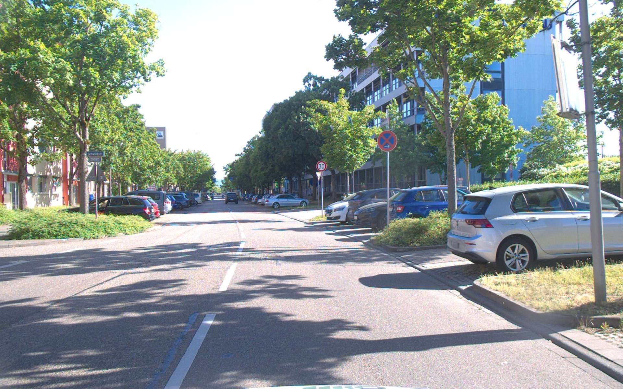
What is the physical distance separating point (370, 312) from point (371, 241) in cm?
895

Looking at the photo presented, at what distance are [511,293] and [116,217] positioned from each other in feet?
59.1

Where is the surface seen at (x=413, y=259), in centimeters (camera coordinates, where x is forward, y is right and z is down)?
(1171, 217, 146)

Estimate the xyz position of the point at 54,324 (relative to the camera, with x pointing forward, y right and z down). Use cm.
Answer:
(621, -311, 150)

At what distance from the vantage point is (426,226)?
1405 centimetres

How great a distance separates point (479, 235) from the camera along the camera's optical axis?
9054mm

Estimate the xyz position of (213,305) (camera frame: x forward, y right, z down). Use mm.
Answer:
(6983, -1377, 1456)

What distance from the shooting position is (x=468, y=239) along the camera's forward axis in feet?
30.2

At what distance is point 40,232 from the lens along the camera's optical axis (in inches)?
741

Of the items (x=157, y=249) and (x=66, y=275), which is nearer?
(x=66, y=275)

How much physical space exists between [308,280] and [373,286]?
1159 millimetres

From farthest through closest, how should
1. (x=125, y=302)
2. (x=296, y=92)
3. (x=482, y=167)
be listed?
1. (x=296, y=92)
2. (x=482, y=167)
3. (x=125, y=302)

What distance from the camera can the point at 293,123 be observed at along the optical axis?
48.2m

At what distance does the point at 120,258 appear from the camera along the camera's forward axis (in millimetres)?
12667

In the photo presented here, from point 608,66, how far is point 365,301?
10969 millimetres

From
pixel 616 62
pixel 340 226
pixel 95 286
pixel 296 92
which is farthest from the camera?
pixel 296 92

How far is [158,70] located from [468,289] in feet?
49.9

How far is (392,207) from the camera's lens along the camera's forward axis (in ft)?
56.9

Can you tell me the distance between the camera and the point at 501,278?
8271 millimetres

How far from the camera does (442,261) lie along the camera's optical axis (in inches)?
440

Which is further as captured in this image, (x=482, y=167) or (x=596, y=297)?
(x=482, y=167)

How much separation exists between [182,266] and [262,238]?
620 centimetres

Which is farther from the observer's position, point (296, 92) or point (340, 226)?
point (296, 92)
